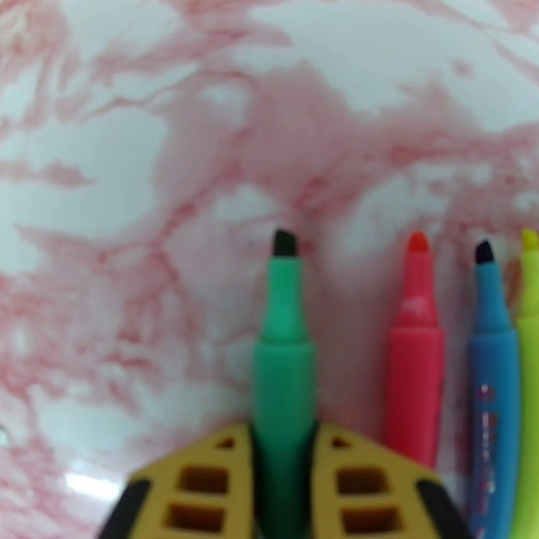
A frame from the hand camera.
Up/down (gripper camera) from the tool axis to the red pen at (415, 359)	up
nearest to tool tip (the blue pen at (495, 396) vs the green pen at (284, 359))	green pen
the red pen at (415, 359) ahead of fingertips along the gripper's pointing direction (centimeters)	1.0
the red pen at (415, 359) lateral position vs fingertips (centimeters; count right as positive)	2.9
